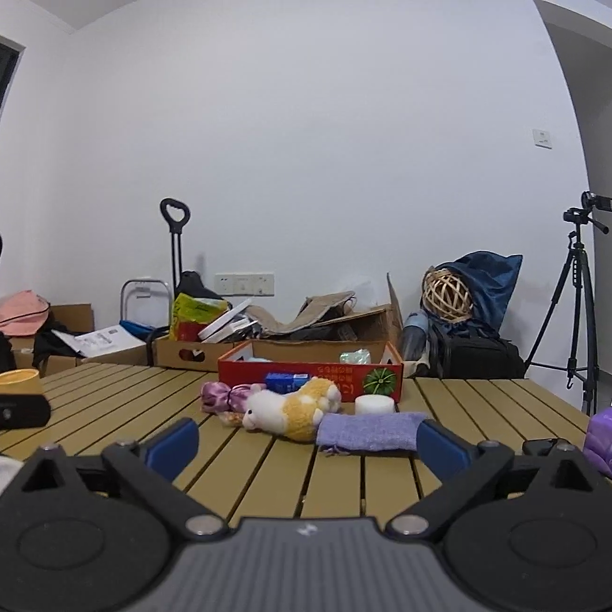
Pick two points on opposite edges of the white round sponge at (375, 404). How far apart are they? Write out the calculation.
Physical size ≈ 6.1 cm
Endpoints: (354, 404), (395, 404)
Size in pixels = 395 - 354 = 41 px
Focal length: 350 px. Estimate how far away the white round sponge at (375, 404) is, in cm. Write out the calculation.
Distance = focal length × physical size / size in pixels = 350 × 6.1 / 41 = 52.1 cm
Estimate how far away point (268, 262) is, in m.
1.349
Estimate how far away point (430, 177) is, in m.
1.192
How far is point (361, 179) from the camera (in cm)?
123.9
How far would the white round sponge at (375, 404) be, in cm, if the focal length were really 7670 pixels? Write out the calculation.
Distance = focal length × physical size / size in pixels = 7670 × 6.1 / 41 = 1141.1 cm
